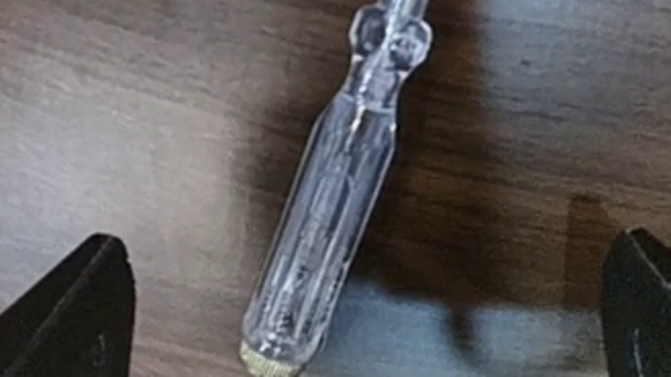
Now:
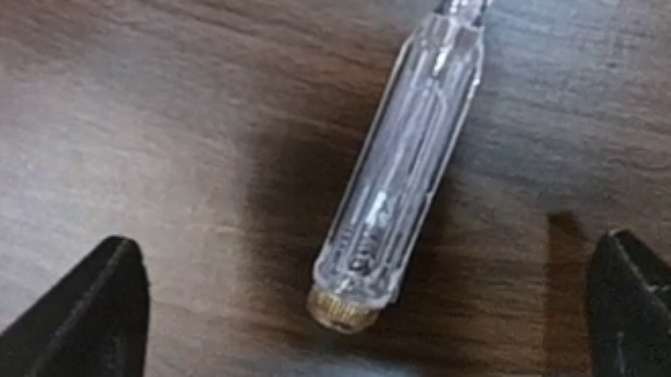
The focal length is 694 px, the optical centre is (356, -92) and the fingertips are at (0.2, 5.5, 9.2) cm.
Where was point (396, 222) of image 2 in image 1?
[313, 289]
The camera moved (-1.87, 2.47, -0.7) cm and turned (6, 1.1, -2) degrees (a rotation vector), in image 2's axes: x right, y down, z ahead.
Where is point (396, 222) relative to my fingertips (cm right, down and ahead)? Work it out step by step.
In image 1: (313, 289)
Lens distortion: too large to triangulate
Estimated depth ≈ 11.7 cm
Right of the camera ≈ 0.7 cm
Down from the camera ≈ 5.7 cm
From the fingertips = (right, down, depth) - fingertips = (0.7, 5.7, 11.7) - (0.2, 5.5, 9.2) = (0.5, 0.2, 2.5) cm
Between the fingers? no
